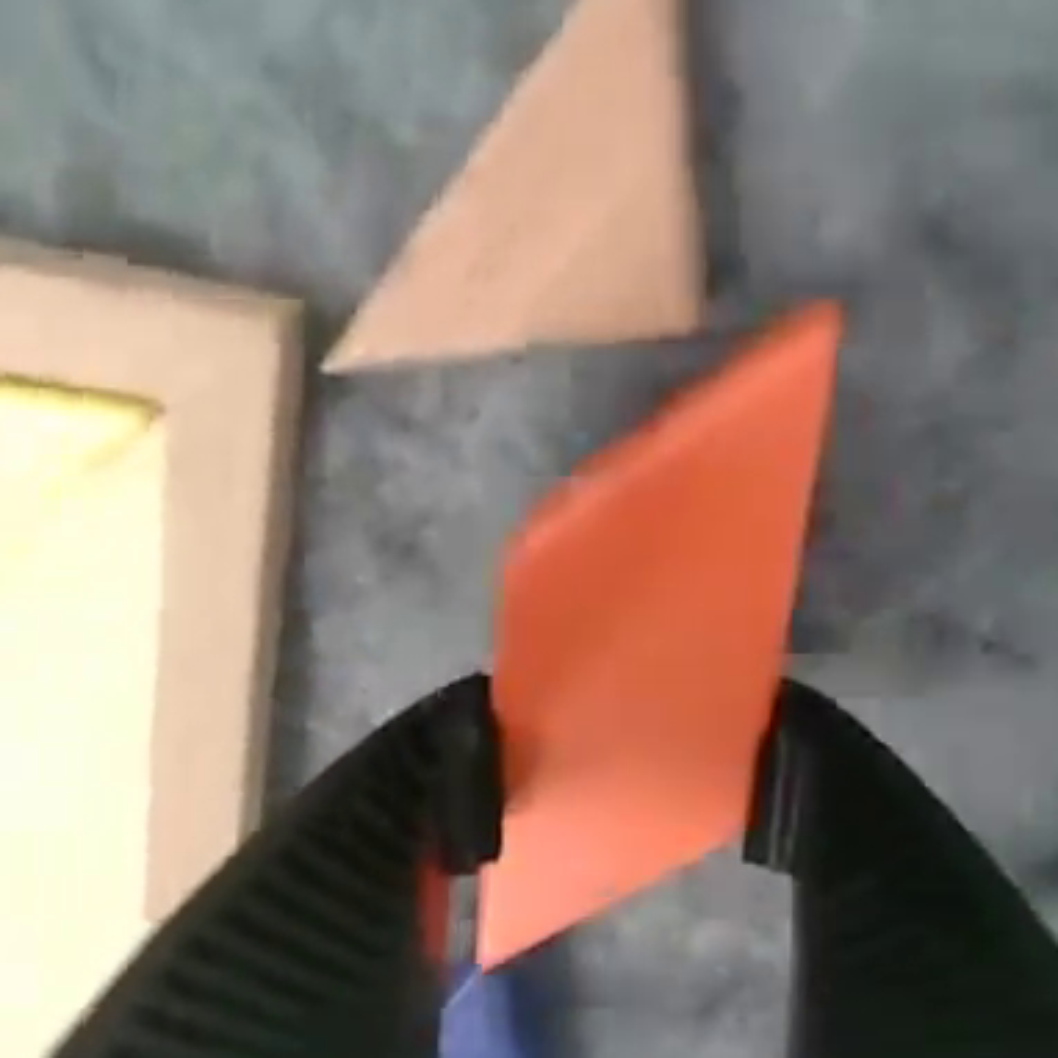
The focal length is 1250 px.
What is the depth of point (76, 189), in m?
0.111
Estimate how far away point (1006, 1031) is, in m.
0.082
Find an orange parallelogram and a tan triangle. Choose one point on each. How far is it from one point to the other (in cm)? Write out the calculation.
Orange parallelogram: pixel (655, 607), depth: about 10.8 cm
Tan triangle: pixel (563, 200), depth: about 10.4 cm
Offset across the image: about 3.5 cm
Depth offset = 10.8 - 10.4 = 0.4 cm
Distance = sqrt(offset across the image^2 + depth offset^2) = sqrt(3.5^2 + 0.4^2) = 3.5 cm
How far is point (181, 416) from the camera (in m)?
0.111
